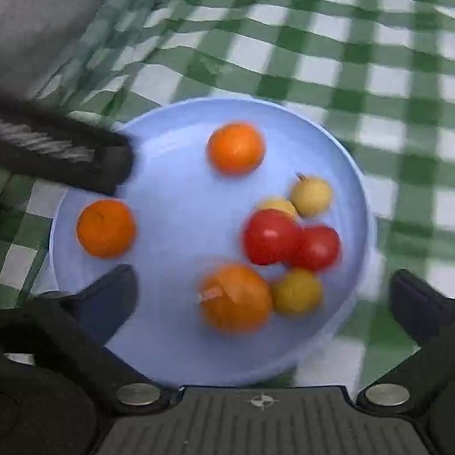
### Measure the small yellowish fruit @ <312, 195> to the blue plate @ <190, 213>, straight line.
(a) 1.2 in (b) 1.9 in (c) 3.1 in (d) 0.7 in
c

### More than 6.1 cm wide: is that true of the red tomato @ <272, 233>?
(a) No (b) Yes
a

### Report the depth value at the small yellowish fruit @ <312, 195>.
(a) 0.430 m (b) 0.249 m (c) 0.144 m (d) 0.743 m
b

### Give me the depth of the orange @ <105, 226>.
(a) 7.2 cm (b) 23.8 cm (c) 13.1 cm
b

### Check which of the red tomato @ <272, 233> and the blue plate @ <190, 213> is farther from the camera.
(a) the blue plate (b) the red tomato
a

